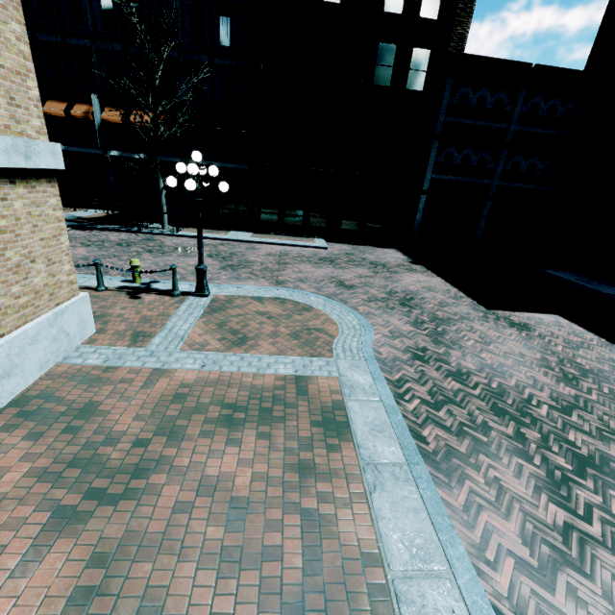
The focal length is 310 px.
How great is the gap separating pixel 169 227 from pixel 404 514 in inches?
713

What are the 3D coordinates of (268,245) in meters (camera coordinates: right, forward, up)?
(-2.07, 16.39, 3.30)

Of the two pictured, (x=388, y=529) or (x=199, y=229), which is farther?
(x=199, y=229)

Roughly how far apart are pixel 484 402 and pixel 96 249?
1435cm

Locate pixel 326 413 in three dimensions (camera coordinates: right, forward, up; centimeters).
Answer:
(30, 487, -168)

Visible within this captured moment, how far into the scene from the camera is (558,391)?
20.6ft

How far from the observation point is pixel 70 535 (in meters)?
2.98

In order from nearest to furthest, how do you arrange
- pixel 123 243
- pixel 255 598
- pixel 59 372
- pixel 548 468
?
pixel 255 598 < pixel 548 468 < pixel 59 372 < pixel 123 243

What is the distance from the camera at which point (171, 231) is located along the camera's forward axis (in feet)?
54.6

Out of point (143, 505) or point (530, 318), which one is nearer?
point (143, 505)

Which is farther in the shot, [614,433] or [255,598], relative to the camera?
[614,433]

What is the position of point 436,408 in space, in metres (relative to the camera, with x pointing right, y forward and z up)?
(2.28, 5.42, -1.79)

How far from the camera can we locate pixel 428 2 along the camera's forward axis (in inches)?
596

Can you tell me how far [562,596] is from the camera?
301cm

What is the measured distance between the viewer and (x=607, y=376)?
7.07 metres

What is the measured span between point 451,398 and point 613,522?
2431 millimetres

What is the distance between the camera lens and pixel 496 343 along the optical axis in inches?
318

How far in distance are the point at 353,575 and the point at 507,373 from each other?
5636 millimetres

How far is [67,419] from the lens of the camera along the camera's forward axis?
168 inches

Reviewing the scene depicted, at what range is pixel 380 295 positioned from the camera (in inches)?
421

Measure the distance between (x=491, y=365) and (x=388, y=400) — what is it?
3.30 m

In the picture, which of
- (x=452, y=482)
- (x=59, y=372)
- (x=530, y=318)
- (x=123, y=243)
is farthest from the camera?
(x=123, y=243)

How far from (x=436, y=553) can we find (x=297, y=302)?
274 inches
